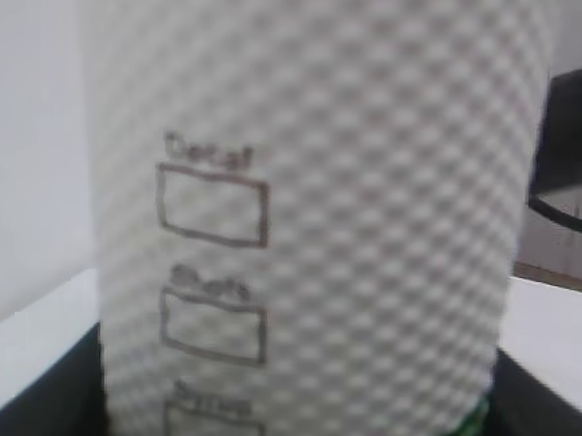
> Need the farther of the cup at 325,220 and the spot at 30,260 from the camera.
the spot at 30,260
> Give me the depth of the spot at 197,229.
around 0.067 metres
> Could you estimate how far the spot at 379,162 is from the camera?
around 0.063 metres
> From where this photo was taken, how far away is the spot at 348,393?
around 0.072 metres
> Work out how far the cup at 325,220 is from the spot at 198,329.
around 0.019 metres
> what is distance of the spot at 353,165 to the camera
around 0.063 metres
